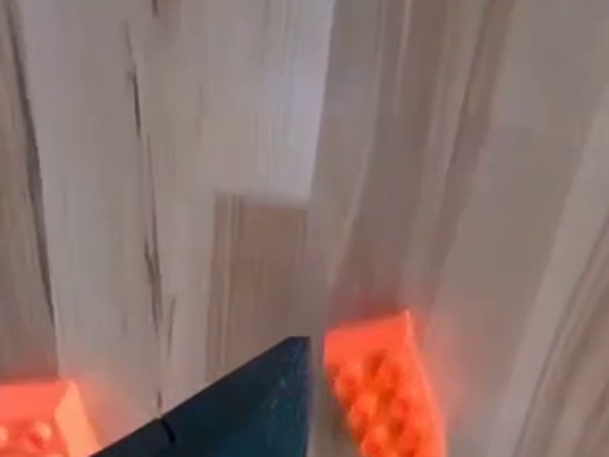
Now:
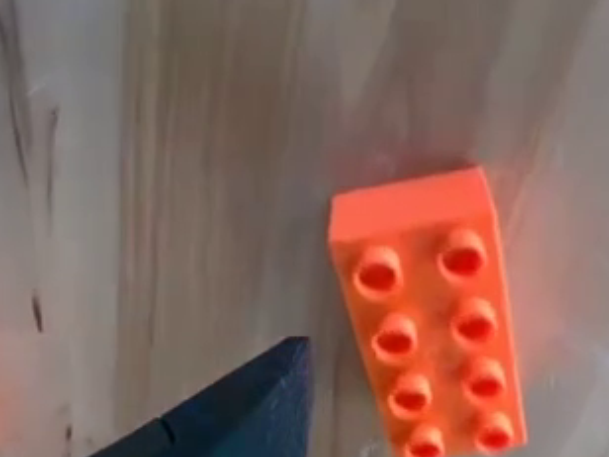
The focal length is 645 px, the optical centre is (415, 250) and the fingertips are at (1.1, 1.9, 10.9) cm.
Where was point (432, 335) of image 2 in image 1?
[383, 407]
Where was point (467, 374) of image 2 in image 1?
[405, 428]
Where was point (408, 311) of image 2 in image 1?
[369, 394]
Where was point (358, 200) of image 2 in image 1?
[339, 333]
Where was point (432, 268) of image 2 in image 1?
[380, 370]
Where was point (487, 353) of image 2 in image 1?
[416, 416]
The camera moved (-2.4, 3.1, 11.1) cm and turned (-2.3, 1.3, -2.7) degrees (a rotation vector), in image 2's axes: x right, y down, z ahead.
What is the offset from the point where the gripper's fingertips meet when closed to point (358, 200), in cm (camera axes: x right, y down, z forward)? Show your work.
Same point in image 1: (339, 333)
Lens distortion: small
Corrected for the turn = (339, 333) rotated by (2.3, -1.3, 2.7) degrees = (321, 303)
Disparity in y = 303 - 200 = 103 px
Pixels from centre = 303 - 250 = 53 px
Depth = (focal length * move down - pixels from centre * move ahead) / disparity = (645 * 3.1 - 53 * 11.1) / 103 = (1999.5 - 588.3) / 103 = 1411.2 / 103 = 13.7 cm
Right of the camera = (x - centre x) * depth / focal length = (358 - 415) * 13.7 / 645 = -1.2 cm
Down from the camera = (y - centre y) * depth / focal length = (200 - 250) * 13.7 / 645 = -1.1 cm
From the fingertips = (right, down, depth) - fingertips = (-1.2, -1.1, 13.7) - (1.1, 1.9, 10.9) = (-2.3, -3.0, 2.8) cm
Between the fingers? no
